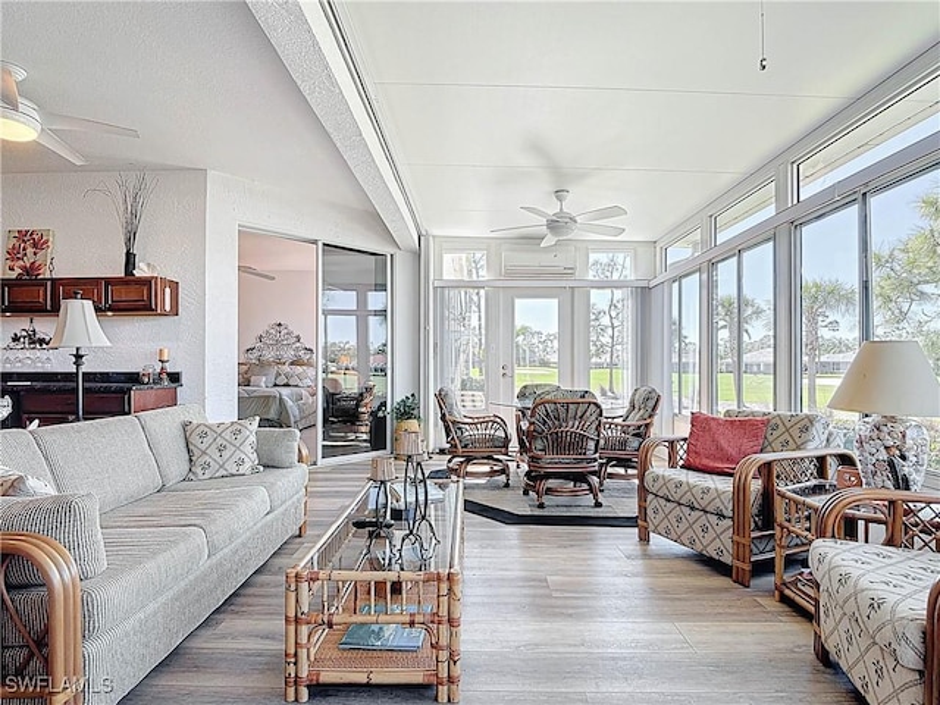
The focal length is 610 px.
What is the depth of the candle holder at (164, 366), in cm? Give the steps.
Endpoints: (163, 347), (163, 385)
Actual span ≈ 32.1 cm
Apparent span = 385 − 347 = 38 px
Distance = focal length × actual span / apparent span = 610 × 32.1 / 38 = 515.3 cm
